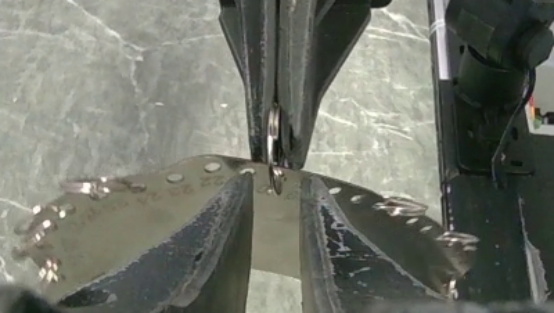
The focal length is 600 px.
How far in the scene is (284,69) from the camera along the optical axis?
0.151 metres

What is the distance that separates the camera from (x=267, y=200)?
0.519ft

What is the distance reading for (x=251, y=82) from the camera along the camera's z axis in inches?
6.05

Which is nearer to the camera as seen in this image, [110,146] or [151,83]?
[110,146]

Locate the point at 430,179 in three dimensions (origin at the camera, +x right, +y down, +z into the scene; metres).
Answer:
(0.140, 0.020, 0.544)

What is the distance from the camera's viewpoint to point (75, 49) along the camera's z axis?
0.673m

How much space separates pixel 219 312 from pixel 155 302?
0.017 m

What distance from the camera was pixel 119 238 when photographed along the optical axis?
17.3cm

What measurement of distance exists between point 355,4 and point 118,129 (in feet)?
1.452

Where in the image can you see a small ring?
(274, 147)

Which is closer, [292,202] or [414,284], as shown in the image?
[414,284]

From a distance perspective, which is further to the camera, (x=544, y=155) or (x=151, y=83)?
(x=151, y=83)

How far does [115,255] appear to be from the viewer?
0.571ft

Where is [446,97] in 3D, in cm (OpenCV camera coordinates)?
(17.0, -5.9, 59.0)

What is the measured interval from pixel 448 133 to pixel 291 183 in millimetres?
441

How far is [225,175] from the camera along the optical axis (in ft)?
0.540

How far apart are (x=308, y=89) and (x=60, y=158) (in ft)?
1.568

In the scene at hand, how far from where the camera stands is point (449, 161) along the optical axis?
1.803 feet
